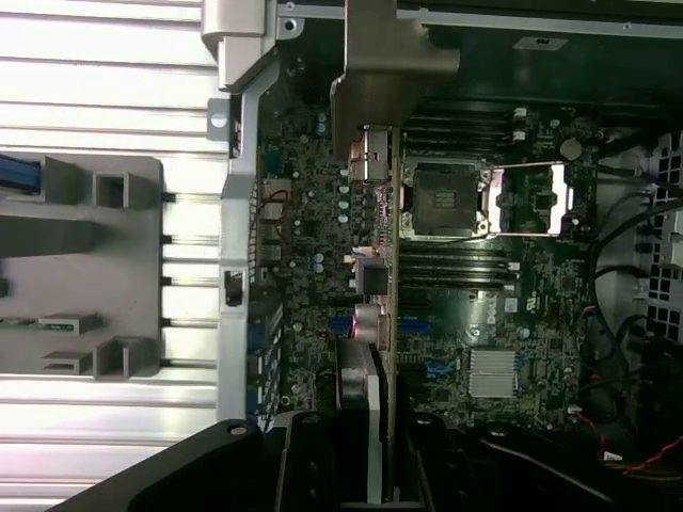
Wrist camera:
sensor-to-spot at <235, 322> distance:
23.4 cm
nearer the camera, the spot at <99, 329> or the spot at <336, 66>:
the spot at <336, 66>
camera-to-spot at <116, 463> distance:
40.6 cm
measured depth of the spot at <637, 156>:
40.1 cm
